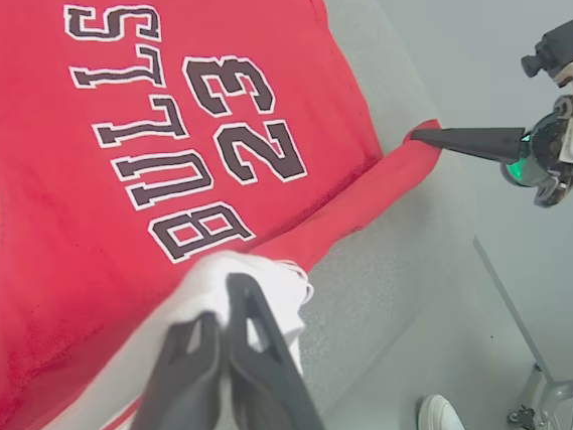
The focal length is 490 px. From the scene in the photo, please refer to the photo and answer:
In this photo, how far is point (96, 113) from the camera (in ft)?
0.79

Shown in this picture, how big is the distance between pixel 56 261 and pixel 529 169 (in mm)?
374

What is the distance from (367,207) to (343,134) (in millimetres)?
76

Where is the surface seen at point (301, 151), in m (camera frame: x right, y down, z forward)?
(0.010, -0.044, 0.359)

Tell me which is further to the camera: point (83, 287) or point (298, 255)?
point (298, 255)

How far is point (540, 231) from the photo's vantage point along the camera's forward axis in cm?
123.4

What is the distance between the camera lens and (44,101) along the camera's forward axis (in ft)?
0.73

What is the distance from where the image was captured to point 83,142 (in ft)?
0.75

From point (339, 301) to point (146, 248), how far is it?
0.534ft

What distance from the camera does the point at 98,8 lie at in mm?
269

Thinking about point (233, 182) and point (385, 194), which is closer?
point (233, 182)

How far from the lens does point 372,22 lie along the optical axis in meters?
0.59

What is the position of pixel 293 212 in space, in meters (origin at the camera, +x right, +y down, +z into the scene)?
(0.004, -0.001, 0.327)

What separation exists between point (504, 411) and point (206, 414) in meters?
1.37

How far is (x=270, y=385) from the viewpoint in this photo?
0.07m

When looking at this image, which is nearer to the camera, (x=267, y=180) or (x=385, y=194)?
(x=267, y=180)

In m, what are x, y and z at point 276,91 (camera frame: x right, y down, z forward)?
(-0.008, -0.088, 0.363)

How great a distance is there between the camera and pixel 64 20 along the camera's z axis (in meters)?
0.25

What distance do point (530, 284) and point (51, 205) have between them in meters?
1.30

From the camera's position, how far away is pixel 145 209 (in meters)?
0.24

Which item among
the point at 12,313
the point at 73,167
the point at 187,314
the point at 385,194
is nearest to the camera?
the point at 187,314

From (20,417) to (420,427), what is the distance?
3.020 feet

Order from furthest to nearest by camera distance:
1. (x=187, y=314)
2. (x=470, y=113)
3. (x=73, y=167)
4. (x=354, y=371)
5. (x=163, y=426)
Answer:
1. (x=470, y=113)
2. (x=354, y=371)
3. (x=73, y=167)
4. (x=187, y=314)
5. (x=163, y=426)
